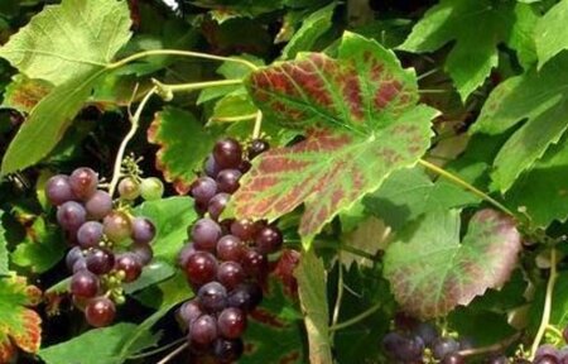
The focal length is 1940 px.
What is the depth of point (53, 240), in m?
1.192
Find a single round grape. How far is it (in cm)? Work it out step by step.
Location: (201, 268)
Edge pixels: (192, 283), (210, 253)
Size in pixels = √((210 − 192)² + (283 − 253)²) = 35 px
Real size ≈ 1.7 cm
Depth = focal length × real size ÷ size in pixels = 1940 × 1.7 ÷ 35 = 94.2 cm
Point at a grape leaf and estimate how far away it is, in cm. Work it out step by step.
Location: (338, 132)
Edge pixels: (253, 215), (399, 63)
Size in pixels = √((399 − 253)² + (215 − 63)²) = 211 px
Real size ≈ 10.0 cm
Depth = focal length × real size ÷ size in pixels = 1940 × 10.0 ÷ 211 = 91.9 cm
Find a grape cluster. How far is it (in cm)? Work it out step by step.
Location: (101, 239)
Edge pixels: (94, 171), (109, 324)
Size in pixels = √((109 − 94)² + (324 − 171)²) = 154 px
Real size ≈ 7.7 cm
Depth = focal length × real size ÷ size in pixels = 1940 × 7.7 ÷ 154 = 97.0 cm
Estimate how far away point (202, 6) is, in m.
1.230
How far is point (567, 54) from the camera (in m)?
0.994
